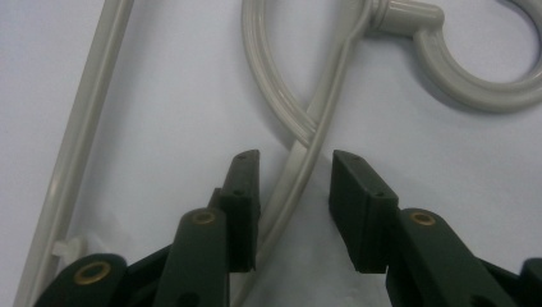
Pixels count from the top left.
pixel (299, 271) camera depth (cm) = 10
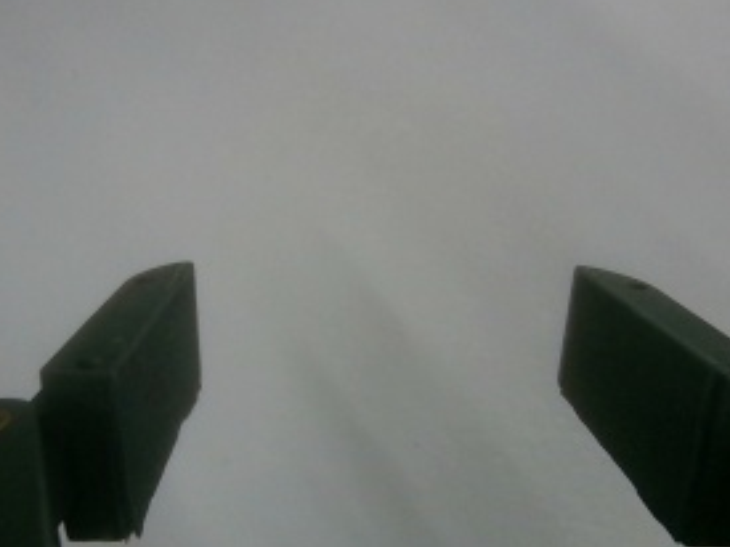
pixel (33, 102) camera depth (cm) = 23
